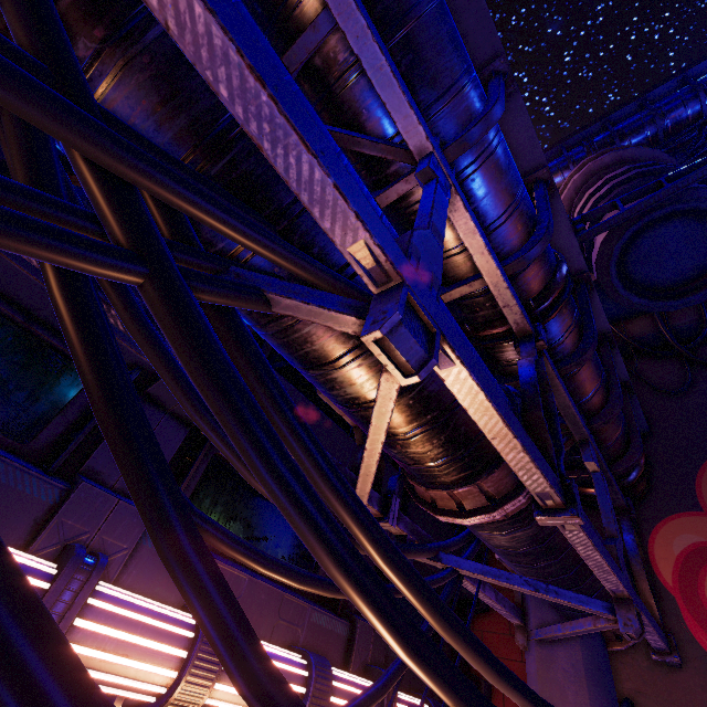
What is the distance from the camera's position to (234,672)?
1600mm

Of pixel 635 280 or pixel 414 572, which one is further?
pixel 635 280

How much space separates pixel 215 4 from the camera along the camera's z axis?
4.09 ft

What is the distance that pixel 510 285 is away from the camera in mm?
4207

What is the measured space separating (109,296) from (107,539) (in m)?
2.98

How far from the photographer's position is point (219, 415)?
1479 mm

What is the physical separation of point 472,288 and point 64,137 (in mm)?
4166

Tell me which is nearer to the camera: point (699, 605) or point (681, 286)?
point (699, 605)

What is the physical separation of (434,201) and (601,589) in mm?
5952

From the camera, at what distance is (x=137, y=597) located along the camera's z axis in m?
3.67

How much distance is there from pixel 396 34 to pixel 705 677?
9.88 meters

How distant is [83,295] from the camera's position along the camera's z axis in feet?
5.08

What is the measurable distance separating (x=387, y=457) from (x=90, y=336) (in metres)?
8.32

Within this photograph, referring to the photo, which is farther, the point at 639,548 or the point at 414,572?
the point at 639,548

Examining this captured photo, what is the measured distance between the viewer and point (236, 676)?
1602 mm

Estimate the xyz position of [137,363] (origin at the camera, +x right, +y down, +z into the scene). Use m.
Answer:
(-2.96, 0.14, 4.84)

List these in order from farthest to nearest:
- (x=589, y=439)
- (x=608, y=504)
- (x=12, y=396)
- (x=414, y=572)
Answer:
1. (x=589, y=439)
2. (x=608, y=504)
3. (x=12, y=396)
4. (x=414, y=572)

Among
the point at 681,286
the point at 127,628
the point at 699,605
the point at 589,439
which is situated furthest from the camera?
the point at 681,286

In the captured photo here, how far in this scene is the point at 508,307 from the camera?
4277 millimetres

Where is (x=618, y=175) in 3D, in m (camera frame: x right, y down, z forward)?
(7.09, -4.78, 9.47)

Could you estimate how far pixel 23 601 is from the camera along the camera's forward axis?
1.02 m

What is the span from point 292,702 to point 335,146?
10.1 feet

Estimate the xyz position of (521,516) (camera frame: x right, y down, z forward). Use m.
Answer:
(1.82, 1.76, 3.82)
